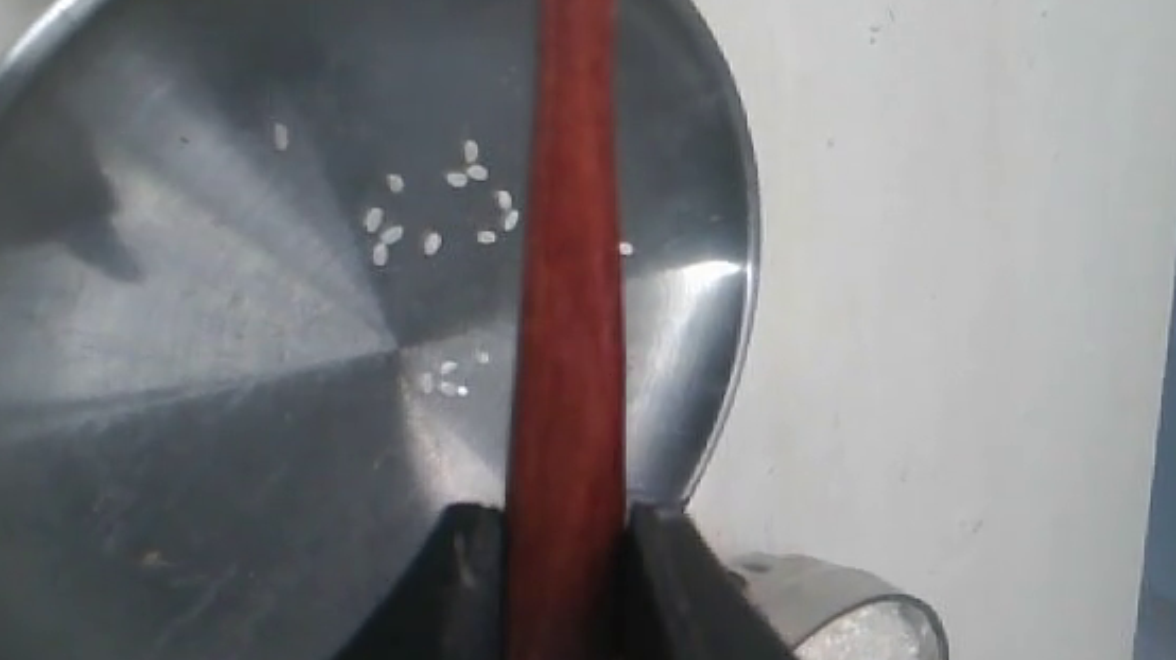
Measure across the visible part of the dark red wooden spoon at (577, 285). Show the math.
Real span ≈ 1.0 cm
Endpoints: (523, 284), (620, 286)
Span in pixels = √((620 - 523)² + (286 - 284)²) = 97 px
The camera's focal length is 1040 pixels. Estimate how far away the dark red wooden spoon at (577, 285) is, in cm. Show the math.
Distance = focal length · real span / span in pixels = 1040 · 1.0 / 97 = 10.7 cm
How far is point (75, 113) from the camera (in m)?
0.169
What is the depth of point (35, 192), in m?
0.168
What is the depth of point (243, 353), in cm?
20.9
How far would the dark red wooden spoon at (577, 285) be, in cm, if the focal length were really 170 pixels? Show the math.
Distance = focal length · real span / span in pixels = 170 · 1.0 / 97 = 1.8 cm
